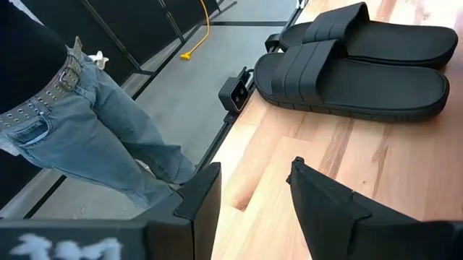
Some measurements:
- fingers to the ribbed strap at x=328, y=27 forward along the gripper's axis: 325 millimetres
- left or right from the fingertips to the black slide at x=309, y=79: right
- viewer distance to the black slide at x=309, y=79: 338 millimetres
- TCP centering move for the ribbed strap at x=328, y=27: right 147 millimetres and up 80 millimetres
